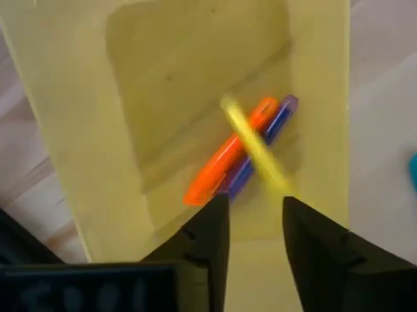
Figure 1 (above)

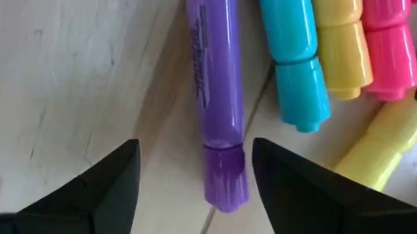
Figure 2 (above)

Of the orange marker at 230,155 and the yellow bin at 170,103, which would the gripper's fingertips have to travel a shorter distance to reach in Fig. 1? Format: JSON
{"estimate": "orange marker"}
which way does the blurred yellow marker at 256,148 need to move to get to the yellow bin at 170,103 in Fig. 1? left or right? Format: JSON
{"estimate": "left"}
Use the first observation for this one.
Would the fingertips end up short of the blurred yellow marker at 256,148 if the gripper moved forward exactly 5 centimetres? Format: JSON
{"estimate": true}
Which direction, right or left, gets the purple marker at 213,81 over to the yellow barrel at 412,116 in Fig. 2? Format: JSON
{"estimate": "right"}
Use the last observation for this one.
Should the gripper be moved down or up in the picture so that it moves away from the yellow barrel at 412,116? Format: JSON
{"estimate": "down"}
